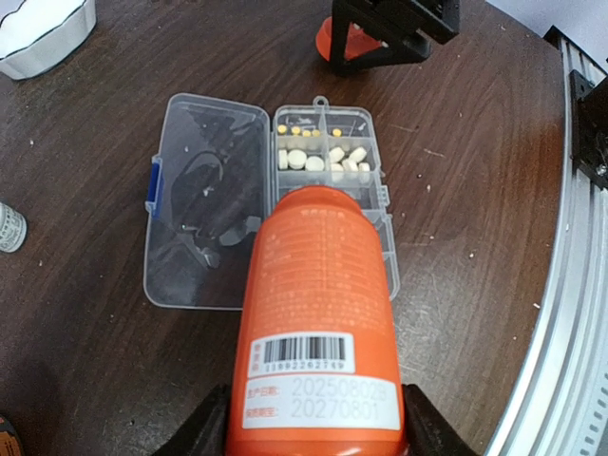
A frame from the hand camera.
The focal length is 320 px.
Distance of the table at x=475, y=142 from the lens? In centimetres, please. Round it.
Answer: around 23 cm
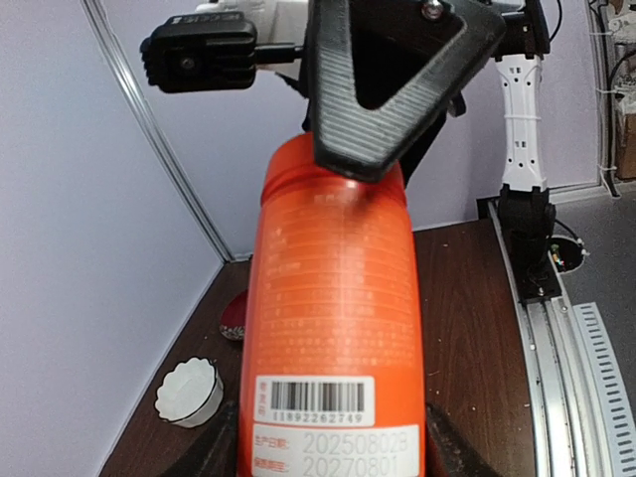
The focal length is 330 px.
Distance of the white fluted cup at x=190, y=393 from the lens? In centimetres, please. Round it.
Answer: around 54 cm
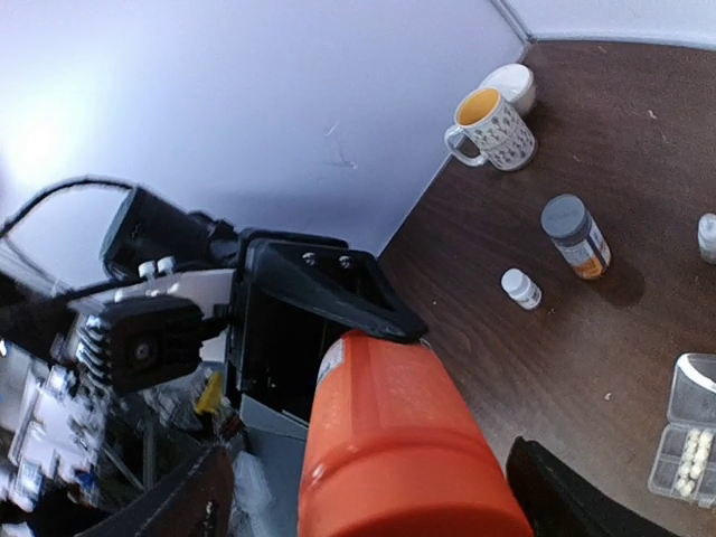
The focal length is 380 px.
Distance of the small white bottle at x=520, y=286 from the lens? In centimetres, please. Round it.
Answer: around 42 cm
